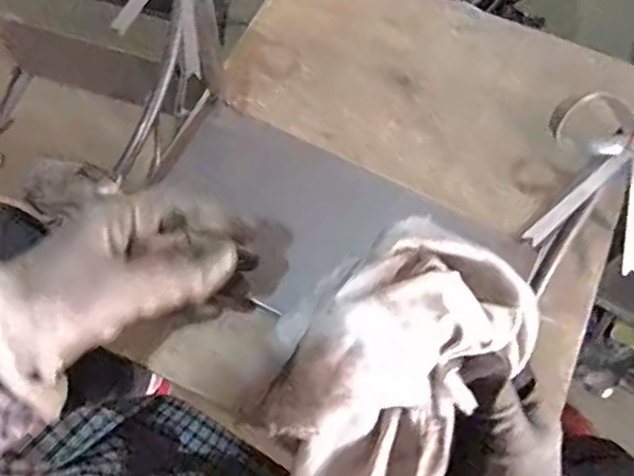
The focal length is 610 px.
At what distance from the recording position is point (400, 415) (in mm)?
324

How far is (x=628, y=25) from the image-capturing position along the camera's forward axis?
1.11 metres

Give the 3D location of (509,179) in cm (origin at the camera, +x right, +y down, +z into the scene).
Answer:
(16.8, -5.1, 53.9)

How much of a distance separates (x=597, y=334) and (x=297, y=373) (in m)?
0.54

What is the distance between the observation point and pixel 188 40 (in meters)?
0.43

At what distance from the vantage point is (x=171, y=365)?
1.567 feet

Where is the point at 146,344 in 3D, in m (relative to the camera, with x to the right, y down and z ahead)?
(-0.132, 0.082, 0.472)

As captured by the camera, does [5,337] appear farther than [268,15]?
No

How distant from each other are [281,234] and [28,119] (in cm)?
72.8

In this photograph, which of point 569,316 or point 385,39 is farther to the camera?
point 385,39

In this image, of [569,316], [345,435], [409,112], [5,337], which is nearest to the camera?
[5,337]

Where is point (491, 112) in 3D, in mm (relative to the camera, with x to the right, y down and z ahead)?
(161, -116, 567)

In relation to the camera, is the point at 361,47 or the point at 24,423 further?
the point at 361,47

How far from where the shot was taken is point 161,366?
1.559ft

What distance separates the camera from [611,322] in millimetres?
716

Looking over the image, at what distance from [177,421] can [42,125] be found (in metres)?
0.67

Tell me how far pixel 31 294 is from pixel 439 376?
0.21 meters

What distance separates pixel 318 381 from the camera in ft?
1.02

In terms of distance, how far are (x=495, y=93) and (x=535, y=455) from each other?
0.36 meters

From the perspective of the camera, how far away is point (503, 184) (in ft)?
1.76

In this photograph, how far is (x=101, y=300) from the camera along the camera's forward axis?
0.30 meters

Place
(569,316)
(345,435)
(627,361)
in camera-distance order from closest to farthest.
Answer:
1. (345,435)
2. (569,316)
3. (627,361)

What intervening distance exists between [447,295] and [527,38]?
400 mm
